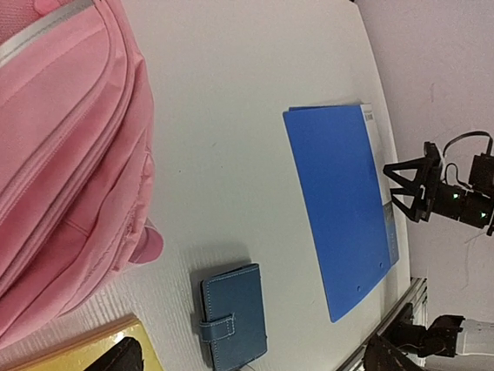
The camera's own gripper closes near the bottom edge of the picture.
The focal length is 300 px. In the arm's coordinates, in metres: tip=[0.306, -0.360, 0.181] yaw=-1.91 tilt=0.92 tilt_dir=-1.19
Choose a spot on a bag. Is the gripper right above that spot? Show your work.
Bag: at (93, 151)
Where the gripper would land: (110, 283)
Gap right in the picture ≈ -0.032 m
Gap up in the picture ≈ 0.091 m
Picture right, in the arm's axes = (cos(yaw), sin(yaw)) = (cos(-1.91), sin(-1.91)) = (-0.333, -0.943)
Picture up, in the arm's axes = (-sin(yaw), cos(yaw)) = (0.943, -0.333)
Move = gap right × picture right + gap up × picture up = -0.032 × (-0.333, -0.943) + 0.091 × (0.943, -0.333) = (0.096, 0.000) m
New position = tip + move = (0.306, -0.360) + (0.096, 0.000) = (0.402, -0.360) m
Length of the move = √(0.096² + 0.000²) = 0.096 m
Lined up (within 0.02 m)? 0.096 ≥ 0.02, so no
